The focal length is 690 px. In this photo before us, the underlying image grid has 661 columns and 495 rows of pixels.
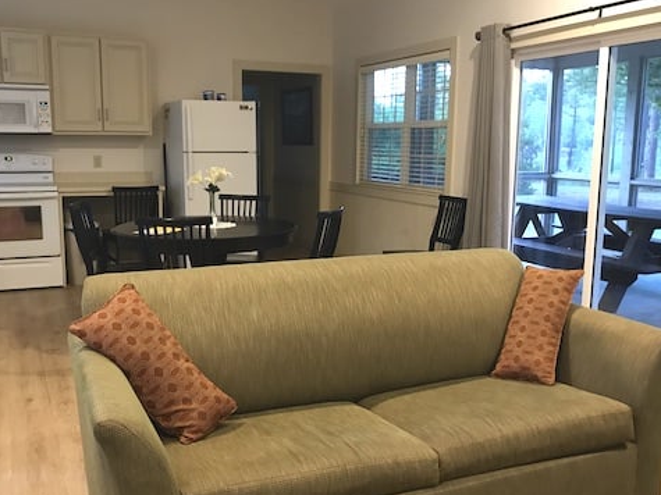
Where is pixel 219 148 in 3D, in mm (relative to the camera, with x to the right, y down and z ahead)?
(-971, -866, 6005)

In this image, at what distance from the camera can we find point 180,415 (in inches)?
78.0

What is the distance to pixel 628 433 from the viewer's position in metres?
2.26

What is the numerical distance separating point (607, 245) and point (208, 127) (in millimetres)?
3371

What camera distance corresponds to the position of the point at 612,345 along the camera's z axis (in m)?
2.39

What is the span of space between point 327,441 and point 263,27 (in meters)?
5.60

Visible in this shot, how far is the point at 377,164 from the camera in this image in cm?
658

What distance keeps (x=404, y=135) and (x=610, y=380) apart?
4006 millimetres

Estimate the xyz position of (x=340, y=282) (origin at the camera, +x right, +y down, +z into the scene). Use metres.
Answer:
(0.04, 0.13, 2.49)

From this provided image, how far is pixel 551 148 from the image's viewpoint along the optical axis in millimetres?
4717

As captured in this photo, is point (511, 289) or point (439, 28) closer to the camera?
point (511, 289)

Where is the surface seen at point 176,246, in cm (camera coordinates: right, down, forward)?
(-83, 0, 368)

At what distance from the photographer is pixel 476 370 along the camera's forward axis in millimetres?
2642

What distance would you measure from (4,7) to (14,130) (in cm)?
108

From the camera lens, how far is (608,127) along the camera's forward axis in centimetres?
415

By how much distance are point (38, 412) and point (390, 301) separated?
1869 millimetres

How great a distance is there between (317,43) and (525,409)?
5600mm

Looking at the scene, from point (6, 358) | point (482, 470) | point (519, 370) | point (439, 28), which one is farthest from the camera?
point (439, 28)

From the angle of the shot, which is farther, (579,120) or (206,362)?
(579,120)

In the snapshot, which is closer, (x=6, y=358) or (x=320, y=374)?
(x=320, y=374)

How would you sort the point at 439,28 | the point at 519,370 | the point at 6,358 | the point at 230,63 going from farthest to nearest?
the point at 230,63 > the point at 439,28 > the point at 6,358 > the point at 519,370

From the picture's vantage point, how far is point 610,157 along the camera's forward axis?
13.8 ft

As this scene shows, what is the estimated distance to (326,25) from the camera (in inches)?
280
